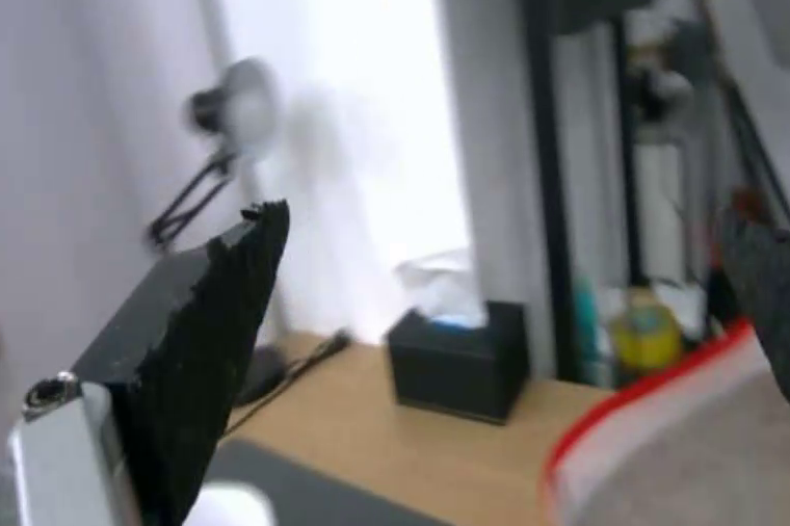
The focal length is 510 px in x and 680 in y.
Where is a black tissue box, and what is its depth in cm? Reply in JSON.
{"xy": [451, 370], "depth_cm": 76.2}
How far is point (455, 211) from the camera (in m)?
0.836
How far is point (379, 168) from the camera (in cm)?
90.3
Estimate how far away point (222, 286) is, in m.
0.093
